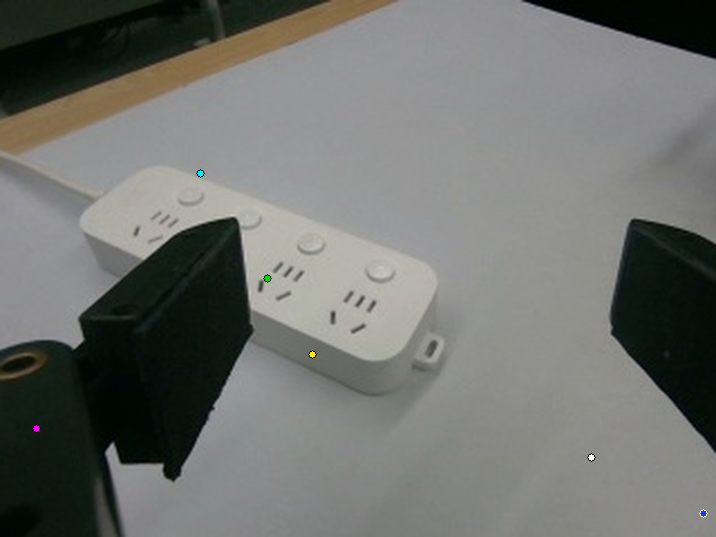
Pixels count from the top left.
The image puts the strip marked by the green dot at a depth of ten inches.
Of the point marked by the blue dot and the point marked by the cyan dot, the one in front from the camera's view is the point marked by the blue dot.
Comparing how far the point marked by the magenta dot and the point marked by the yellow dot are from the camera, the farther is the point marked by the yellow dot.
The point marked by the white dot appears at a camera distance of eight inches.
